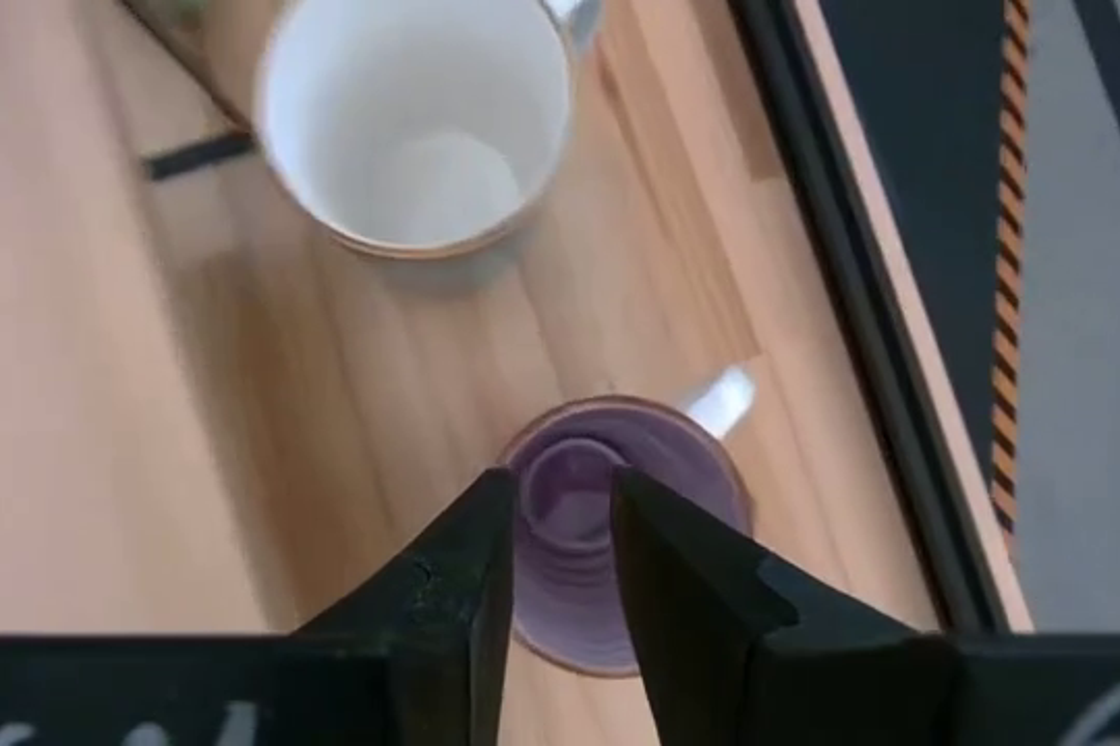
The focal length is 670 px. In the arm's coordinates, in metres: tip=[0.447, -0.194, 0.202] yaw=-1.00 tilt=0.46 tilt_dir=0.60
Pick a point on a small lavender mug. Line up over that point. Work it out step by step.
Small lavender mug: pixel (608, 432)
Going straight down, the gripper lands at: (539, 465)
Gap right in the image ≈ 0.022 m
Gap up in the image ≈ 0.011 m
Image right, in the arm's axes = (cos(yaw), sin(yaw)) = (cos(-1.00), sin(-1.00)) = (0.540, -0.841)
Image up, in the arm's axes = (-sin(yaw), cos(yaw)) = (0.841, 0.540)
Move = gap right × image right + gap up × image up = 0.022 × (0.540, -0.841) + 0.011 × (0.841, 0.540) = (0.021, -0.013) m
Target = tip + move = (0.447, -0.194) + (0.021, -0.013) = (0.468, -0.207) m
Distance to move = √(0.021² + (-0.013)²) = 0.025 m
Lined up already (within 0.02 m)? 0.025 ≥ 0.02, so no
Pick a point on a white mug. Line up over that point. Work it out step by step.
White mug: pixel (415, 90)
Going straight down, the gripper lands at: (539, 465)
Gap right in the image ≈ -0.037 m
Gap up in the image ≈ 0.112 m
Image right, in the arm's axes = (cos(yaw), sin(yaw)) = (cos(-1.00), sin(-1.00)) = (0.540, -0.841)
Image up, in the arm's axes = (-sin(yaw), cos(yaw)) = (0.841, 0.540)
Move = gap right × image right + gap up × image up = -0.037 × (0.540, -0.841) + 0.112 × (0.841, 0.540) = (0.074, 0.092) m
Target = tip + move = (0.447, -0.194) + (0.074, 0.092) = (0.521, -0.102) m
Distance to move = √(0.074² + 0.092²) = 0.118 m
Lined up already (within 0.02 m)? 0.118 ≥ 0.02, so no
